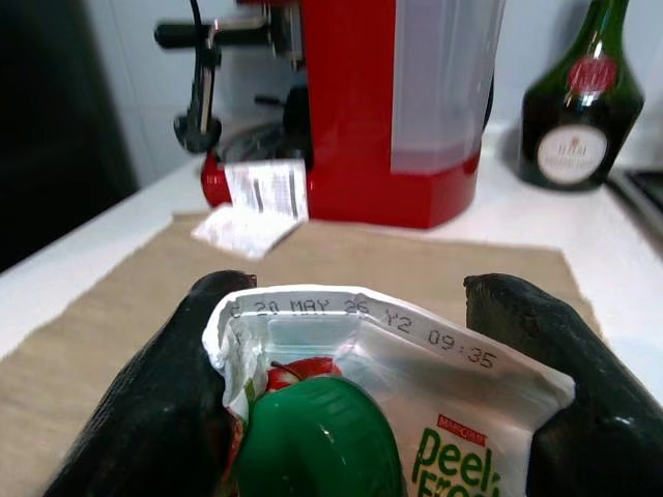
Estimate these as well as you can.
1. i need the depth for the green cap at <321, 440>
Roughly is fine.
Somewhere near 60 mm.
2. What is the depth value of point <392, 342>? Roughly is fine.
Its depth is about 70 mm.
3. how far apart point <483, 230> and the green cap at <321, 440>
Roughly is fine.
It comes to 323 mm.
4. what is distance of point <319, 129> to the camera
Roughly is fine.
Approximately 334 mm.
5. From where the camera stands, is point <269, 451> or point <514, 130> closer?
Point <269, 451>, by the look of it.
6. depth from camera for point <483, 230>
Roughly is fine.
I'd say 353 mm.
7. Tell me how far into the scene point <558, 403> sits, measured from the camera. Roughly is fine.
Around 57 mm.
